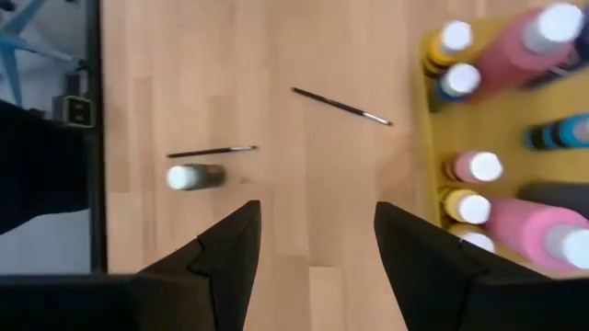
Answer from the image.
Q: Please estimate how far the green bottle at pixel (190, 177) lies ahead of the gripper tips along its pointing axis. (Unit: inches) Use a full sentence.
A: Along the gripper's pointing direction, the green bottle at pixel (190, 177) lies ahead of the fingertips by 8.7 inches.
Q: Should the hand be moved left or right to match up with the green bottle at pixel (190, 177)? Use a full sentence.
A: From the hand's current position, the green bottle at pixel (190, 177) is to the left.
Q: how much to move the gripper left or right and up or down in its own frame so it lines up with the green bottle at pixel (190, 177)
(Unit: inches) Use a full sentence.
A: The alignment correction needed for the green bottle at pixel (190, 177) in the gripper frame is 5.1 inches to the left and 3.2 inches down.
